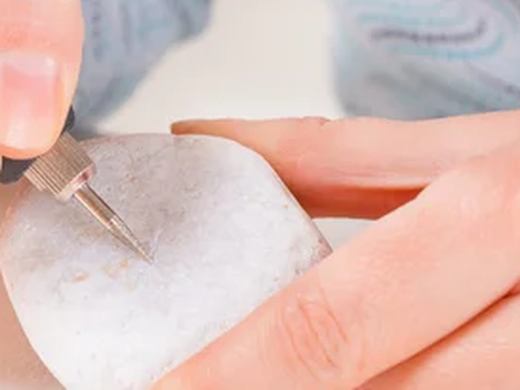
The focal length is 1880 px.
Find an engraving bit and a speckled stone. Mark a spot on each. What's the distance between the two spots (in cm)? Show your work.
Engraving bit: at (77, 187), depth: about 30.6 cm
Speckled stone: at (170, 295), depth: about 30.8 cm
Offset across the image: about 2.3 cm
Depth offset = 30.8 - 30.6 = 0.2 cm
Total distance = sqrt(offset across the image^2 + depth offset^2) = sqrt(2.3^2 + 0.2^2) = 2.3 cm
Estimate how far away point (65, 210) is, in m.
0.325
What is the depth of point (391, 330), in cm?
28.4
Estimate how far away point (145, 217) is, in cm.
32.2
